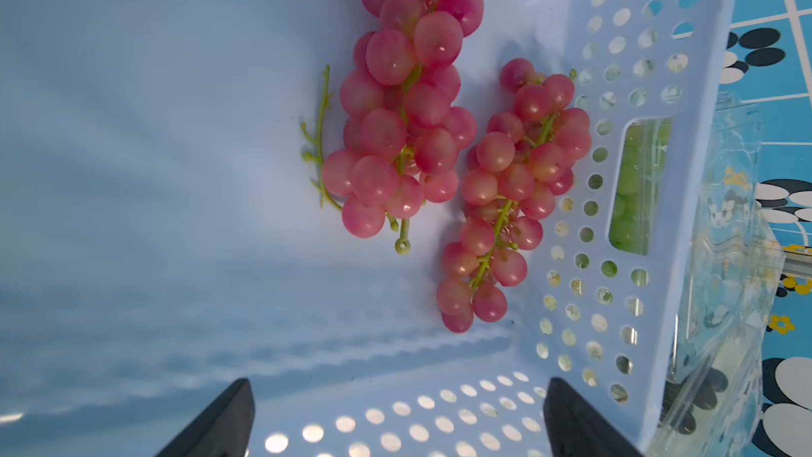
<question>How far apart sideways are the gripper tips and the pale blue perforated plastic basket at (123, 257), and in what direction?</question>
<answer>left by 3.8 inches</answer>
<question>What is the depth gap between the gripper fingertips and the pale blue perforated plastic basket, along the approach direction only?</question>
<answer>about 1.5 inches</answer>
<question>Looking at the wrist camera feed, what's the up/down separation between the pale blue perforated plastic basket and the gripper's pointing line?</question>
<answer>up by 0.7 inches</answer>
